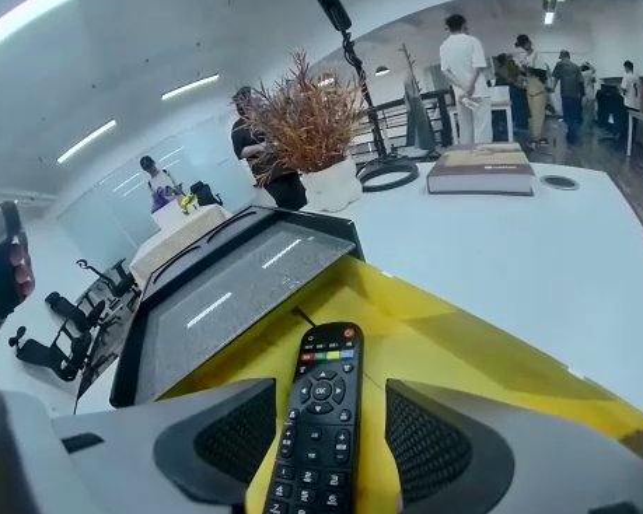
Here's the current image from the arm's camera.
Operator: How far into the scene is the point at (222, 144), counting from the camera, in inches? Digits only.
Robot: 199.6
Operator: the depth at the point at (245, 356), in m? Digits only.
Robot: 0.169
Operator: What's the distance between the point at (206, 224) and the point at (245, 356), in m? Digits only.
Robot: 1.710
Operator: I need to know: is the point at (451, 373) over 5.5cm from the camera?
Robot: yes
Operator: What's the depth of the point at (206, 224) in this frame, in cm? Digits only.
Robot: 160.3
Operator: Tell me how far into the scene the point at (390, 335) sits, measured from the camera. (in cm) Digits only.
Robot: 14.6
